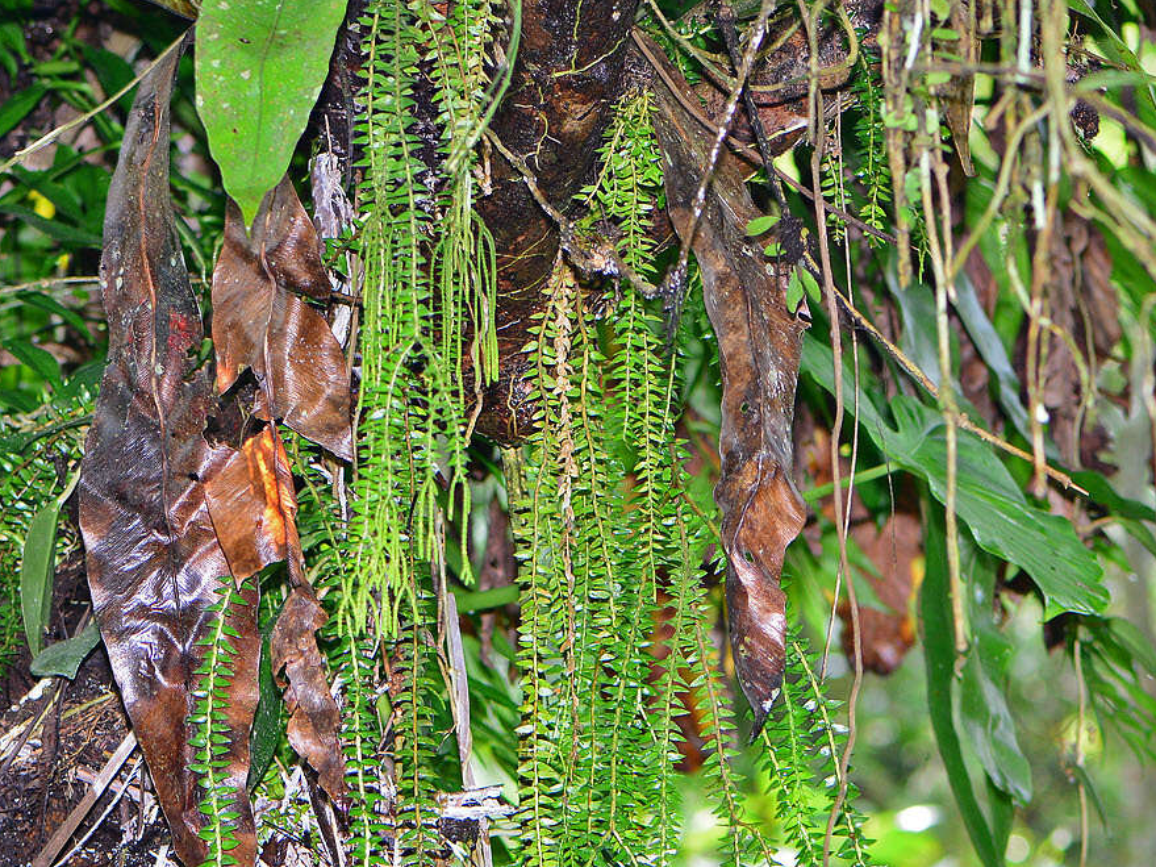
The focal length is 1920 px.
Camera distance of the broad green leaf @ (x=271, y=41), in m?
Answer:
It's 0.767 meters away.
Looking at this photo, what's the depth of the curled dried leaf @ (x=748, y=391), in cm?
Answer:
The camera is 83.5 centimeters from the curled dried leaf @ (x=748, y=391).
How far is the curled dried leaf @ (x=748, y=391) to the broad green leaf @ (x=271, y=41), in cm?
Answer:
Estimated: 24.9 centimeters.
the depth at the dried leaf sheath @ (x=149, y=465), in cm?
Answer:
80.9 centimeters, roughly.
